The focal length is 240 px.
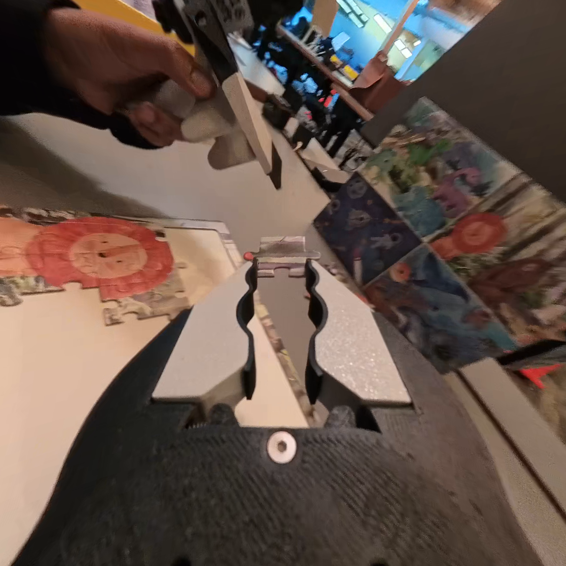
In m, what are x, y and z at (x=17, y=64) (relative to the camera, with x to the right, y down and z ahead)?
(-0.192, -0.158, 0.172)

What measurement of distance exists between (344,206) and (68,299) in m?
0.359

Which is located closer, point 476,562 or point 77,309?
point 476,562

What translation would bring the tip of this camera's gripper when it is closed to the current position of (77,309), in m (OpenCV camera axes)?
(-0.148, 0.034, 0.018)

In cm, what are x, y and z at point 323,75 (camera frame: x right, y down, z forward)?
(36.3, -186.8, 214.1)

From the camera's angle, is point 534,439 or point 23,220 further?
point 534,439

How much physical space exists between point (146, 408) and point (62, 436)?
12.4cm

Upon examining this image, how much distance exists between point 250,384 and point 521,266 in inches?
12.80

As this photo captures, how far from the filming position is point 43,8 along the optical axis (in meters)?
0.160

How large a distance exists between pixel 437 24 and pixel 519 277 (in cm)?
706.0

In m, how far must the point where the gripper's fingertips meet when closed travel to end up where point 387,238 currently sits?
0.249

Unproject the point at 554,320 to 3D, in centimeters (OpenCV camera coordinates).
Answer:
(27.6, 3.8, 24.1)

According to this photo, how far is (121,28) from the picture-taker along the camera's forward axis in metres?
0.158

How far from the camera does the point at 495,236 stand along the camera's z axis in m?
0.268

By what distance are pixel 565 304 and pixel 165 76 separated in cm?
42.0

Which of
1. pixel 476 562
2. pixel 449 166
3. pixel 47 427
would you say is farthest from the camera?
pixel 449 166

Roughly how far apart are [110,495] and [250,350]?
43 mm

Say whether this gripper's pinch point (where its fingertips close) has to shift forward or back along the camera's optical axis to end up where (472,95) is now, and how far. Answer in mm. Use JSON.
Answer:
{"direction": "forward", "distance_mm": 171}

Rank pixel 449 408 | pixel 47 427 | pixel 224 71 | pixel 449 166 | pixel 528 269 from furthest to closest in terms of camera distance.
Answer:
pixel 449 166
pixel 528 269
pixel 224 71
pixel 47 427
pixel 449 408

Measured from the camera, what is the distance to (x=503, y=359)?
1.515m

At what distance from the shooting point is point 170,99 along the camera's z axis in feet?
0.626

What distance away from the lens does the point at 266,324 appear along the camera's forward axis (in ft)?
0.807

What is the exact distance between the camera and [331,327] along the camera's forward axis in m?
0.086

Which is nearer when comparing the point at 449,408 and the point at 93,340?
the point at 449,408

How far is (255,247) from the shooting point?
0.308 m

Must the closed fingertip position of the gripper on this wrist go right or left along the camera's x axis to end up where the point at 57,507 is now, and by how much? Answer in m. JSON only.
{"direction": "left", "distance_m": 0.043}

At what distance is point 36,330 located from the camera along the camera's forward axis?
153mm
